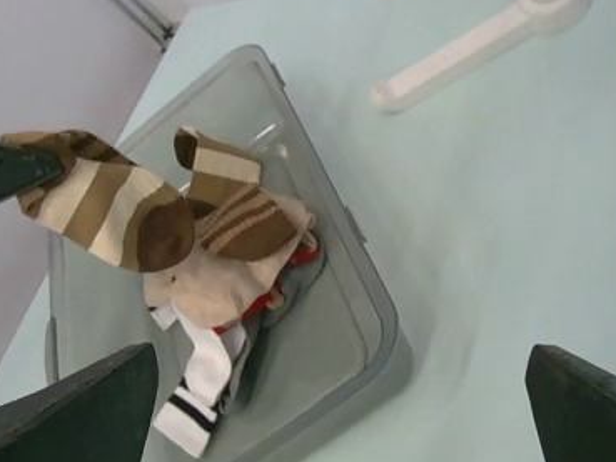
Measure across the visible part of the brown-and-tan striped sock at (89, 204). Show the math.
Actual size ~ 7.2 cm
Edge pixels: (69, 238), (120, 154)
Apparent size = sqrt((120 - 69)**2 + (238 - 154)**2) = 98 px
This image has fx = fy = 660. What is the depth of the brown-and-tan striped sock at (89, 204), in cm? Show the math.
Depth = focal length * actual size / apparent size = 660 * 7.2 / 98 = 48.5 cm
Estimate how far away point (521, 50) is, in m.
0.59
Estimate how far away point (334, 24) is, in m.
0.76
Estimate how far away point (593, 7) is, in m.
0.56
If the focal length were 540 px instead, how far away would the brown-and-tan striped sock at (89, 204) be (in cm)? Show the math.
Depth = focal length * actual size / apparent size = 540 * 7.2 / 98 = 39.7 cm
